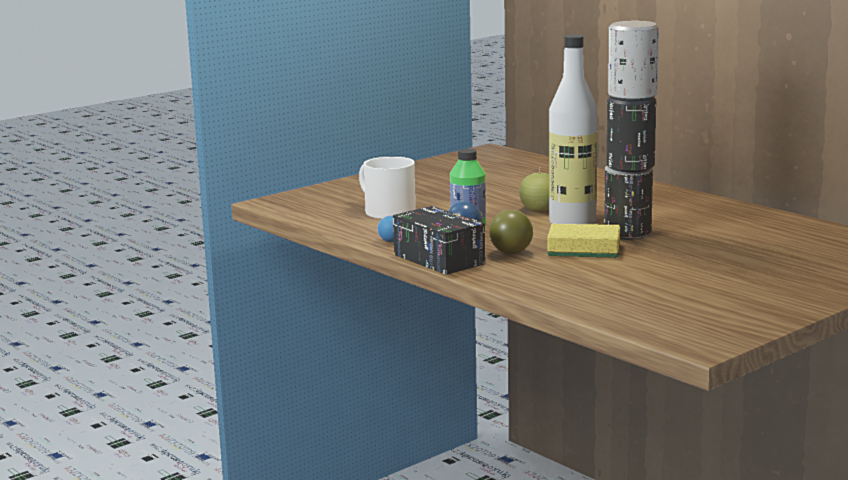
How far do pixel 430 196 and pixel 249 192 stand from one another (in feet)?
1.114

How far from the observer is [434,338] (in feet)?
9.535

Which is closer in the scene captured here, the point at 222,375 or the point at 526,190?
the point at 526,190

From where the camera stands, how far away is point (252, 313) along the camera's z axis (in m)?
2.582

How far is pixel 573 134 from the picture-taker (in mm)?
2187

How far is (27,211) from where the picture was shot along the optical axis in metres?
4.916

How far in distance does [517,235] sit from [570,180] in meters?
0.189

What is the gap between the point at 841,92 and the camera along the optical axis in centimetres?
221.8

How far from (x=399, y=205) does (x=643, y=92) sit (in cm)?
46.0

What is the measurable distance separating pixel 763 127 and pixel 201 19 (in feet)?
3.189

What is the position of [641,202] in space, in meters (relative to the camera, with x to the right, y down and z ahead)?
(0.335, -0.058, 2.141)

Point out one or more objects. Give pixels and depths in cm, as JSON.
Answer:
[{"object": "bottle", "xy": [468, 181], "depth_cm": 221.1}]

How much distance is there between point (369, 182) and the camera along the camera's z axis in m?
2.305

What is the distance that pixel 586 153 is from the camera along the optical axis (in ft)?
7.217

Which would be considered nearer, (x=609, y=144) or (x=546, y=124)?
(x=609, y=144)

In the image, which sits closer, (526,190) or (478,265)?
(478,265)

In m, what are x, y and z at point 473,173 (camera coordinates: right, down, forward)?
(0.079, -0.106, 2.212)

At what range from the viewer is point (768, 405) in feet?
8.102
